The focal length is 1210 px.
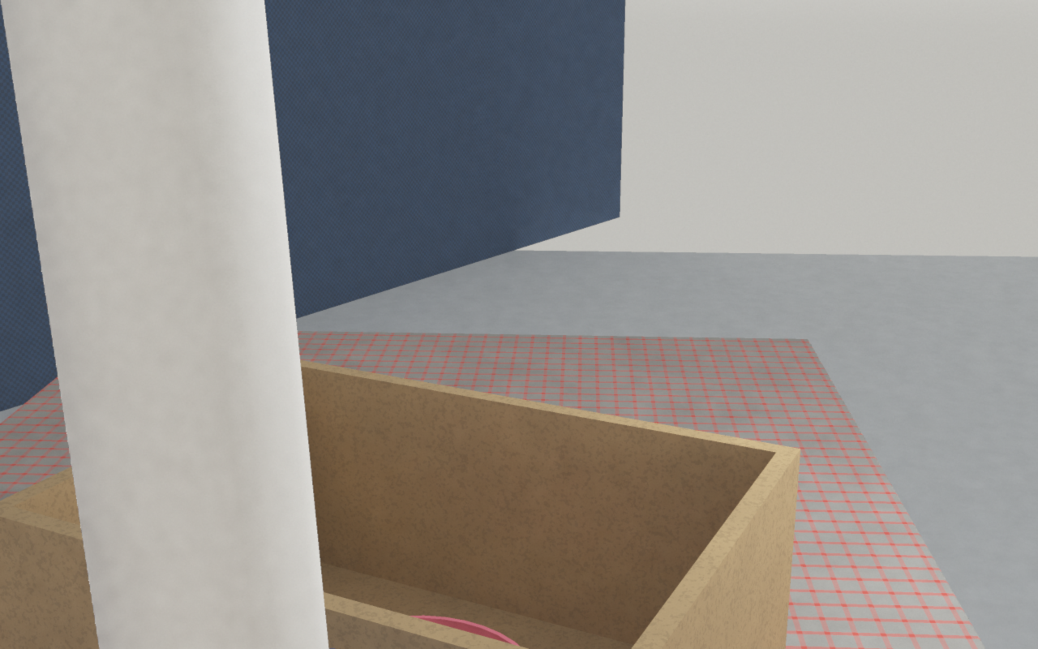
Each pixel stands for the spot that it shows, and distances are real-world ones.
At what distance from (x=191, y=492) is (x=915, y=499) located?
8.938 feet

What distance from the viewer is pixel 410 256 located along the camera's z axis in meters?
4.70

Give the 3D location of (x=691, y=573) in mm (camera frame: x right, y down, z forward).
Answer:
(89, 129, 624)

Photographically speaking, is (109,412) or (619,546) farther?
(619,546)

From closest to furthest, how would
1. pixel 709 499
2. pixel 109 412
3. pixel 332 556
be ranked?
pixel 109 412, pixel 709 499, pixel 332 556

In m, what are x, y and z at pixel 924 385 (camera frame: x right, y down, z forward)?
(1.217, 0.184, 3.613)

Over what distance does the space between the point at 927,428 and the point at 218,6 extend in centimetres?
319.3

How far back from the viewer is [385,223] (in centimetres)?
454.6

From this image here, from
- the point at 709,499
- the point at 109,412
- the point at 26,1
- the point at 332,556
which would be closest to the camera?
the point at 26,1

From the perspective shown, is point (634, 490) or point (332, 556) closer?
point (634, 490)

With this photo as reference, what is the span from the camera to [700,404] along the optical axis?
4.349ft

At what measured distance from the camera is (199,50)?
0.35m

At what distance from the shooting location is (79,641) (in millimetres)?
683

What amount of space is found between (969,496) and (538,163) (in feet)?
9.21

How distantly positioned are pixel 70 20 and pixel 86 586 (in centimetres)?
41.4

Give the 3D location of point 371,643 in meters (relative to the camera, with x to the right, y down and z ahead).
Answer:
(-0.072, 0.154, 0.583)

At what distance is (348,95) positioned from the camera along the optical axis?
4.27 meters

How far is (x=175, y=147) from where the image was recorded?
1.164 feet

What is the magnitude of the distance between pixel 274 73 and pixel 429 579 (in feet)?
10.84

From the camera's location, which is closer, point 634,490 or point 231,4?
point 231,4

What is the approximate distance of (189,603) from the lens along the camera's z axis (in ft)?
1.27

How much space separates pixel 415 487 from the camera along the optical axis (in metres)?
0.91

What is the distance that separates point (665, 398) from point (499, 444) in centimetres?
50.6
